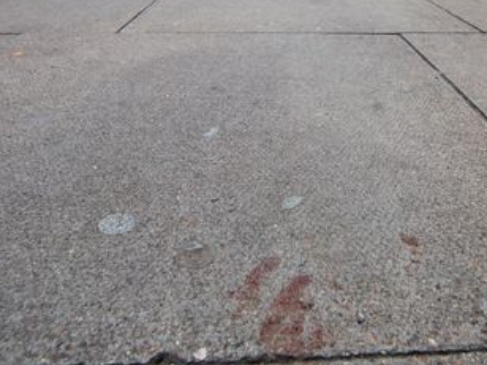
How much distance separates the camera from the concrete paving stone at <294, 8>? Measured from the camera, the concrete paving stone at <294, 8> is 129.4 centimeters away.
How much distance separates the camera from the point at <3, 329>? Measured from the camera, the point at <3, 329> is 54.3 centimeters away.
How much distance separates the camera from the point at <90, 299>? Measured from the camera, the point at <90, 299> is 56.3 centimeters away.
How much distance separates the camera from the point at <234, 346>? Measured from the camera, the point at <234, 346> is 53.5 centimeters away.
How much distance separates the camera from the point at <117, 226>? Measured from the camera, the point at <117, 226> is 62.9 centimeters away.
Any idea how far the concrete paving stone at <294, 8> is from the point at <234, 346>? In the real scene, the concrete paving stone at <294, 8> and the point at <234, 346> are separated by 88.2 centimeters, point to point.
